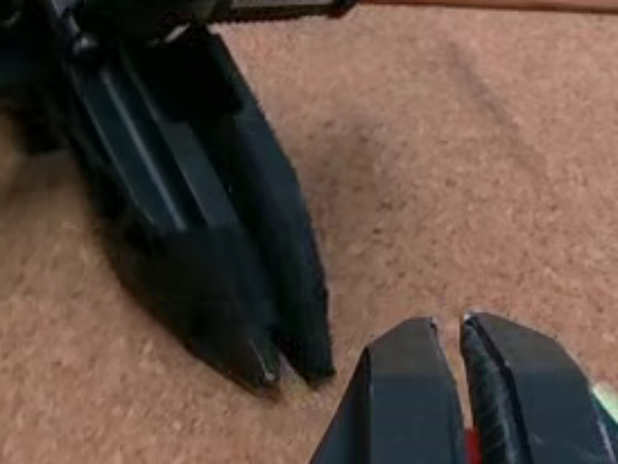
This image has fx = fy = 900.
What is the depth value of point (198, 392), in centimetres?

~17.2cm

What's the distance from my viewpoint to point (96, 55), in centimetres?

~18.1cm

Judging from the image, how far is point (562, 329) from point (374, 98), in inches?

~3.7in

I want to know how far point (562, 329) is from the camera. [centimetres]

~19.7cm

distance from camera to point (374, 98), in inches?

~10.1in

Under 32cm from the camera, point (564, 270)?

Yes

